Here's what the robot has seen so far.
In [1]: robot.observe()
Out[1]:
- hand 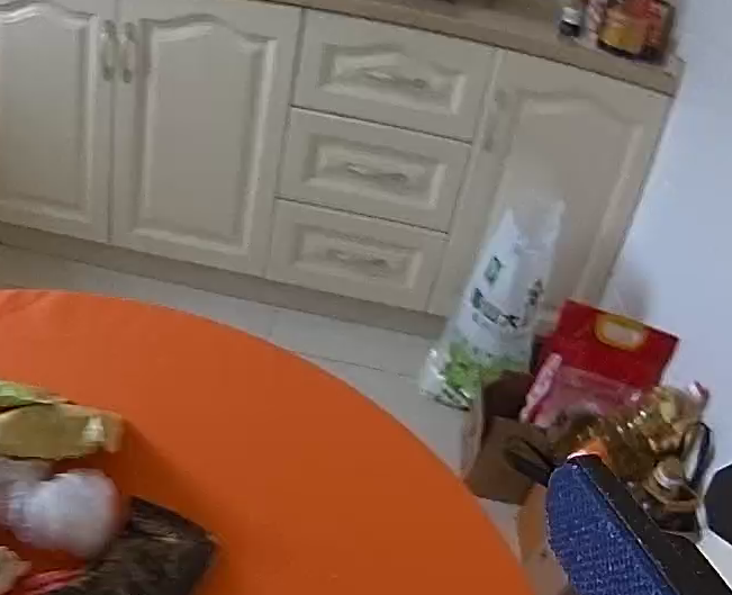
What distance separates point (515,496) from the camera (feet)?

4.3 feet

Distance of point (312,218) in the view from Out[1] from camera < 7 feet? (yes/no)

yes

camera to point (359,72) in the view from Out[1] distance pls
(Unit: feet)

4.5 feet

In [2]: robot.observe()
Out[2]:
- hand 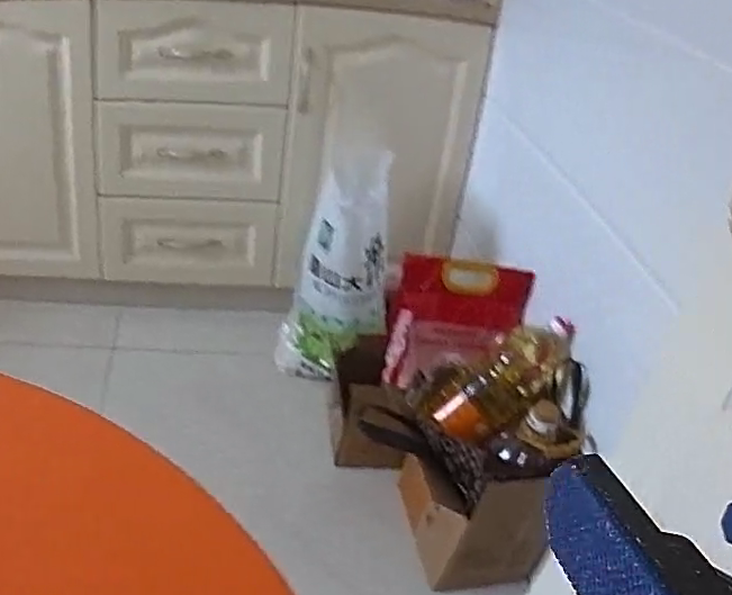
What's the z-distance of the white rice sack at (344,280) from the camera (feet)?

4.3 feet

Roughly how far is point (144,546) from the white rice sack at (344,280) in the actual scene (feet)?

3.3 feet

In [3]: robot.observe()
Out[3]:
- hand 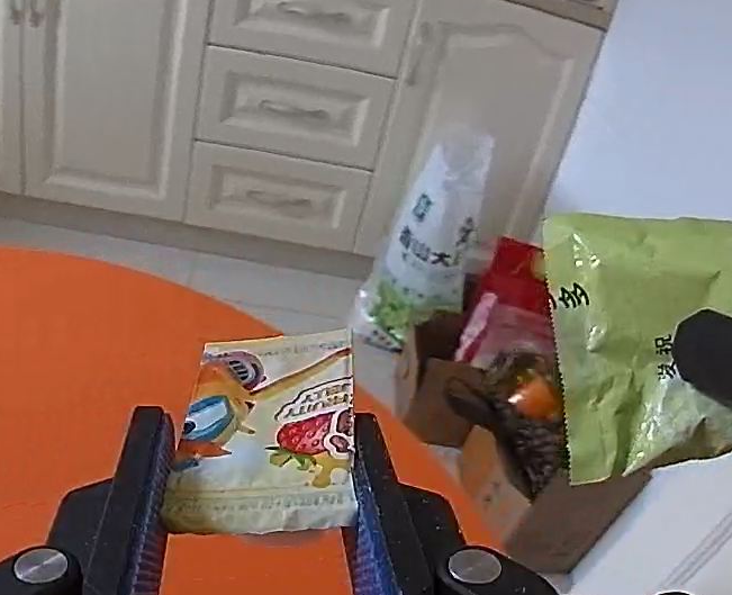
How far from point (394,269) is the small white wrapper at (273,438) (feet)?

4.2 feet

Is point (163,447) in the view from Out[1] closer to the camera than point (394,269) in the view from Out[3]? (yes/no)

yes

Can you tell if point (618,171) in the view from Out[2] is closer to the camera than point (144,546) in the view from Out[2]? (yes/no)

no

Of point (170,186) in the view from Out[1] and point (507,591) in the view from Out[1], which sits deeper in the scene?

point (170,186) in the view from Out[1]

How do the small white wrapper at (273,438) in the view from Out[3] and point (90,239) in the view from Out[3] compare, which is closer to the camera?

the small white wrapper at (273,438) in the view from Out[3]

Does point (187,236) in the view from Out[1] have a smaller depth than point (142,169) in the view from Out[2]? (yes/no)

no

